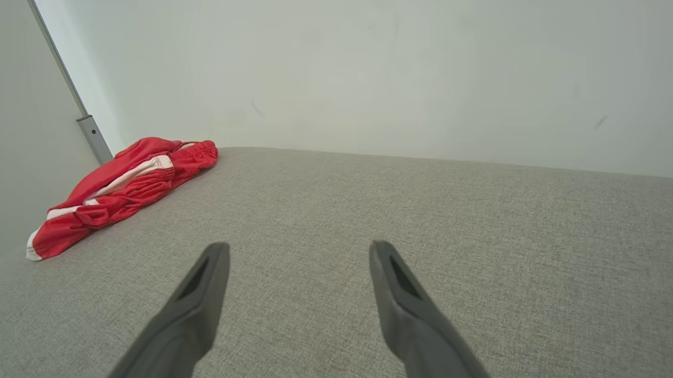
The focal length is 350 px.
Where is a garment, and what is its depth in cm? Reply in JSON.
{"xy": [120, 191], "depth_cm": 40.8}
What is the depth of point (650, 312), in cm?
17.1
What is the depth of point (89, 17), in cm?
85.9
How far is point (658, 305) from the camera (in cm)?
17.4
